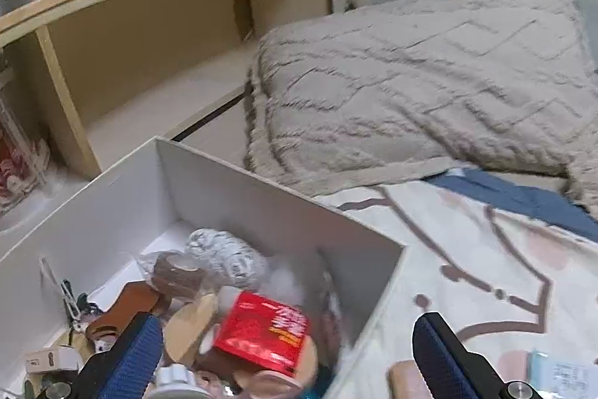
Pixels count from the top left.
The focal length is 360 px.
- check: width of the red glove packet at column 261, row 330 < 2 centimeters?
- No.
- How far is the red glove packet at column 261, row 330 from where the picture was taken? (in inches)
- 10.2 inches.
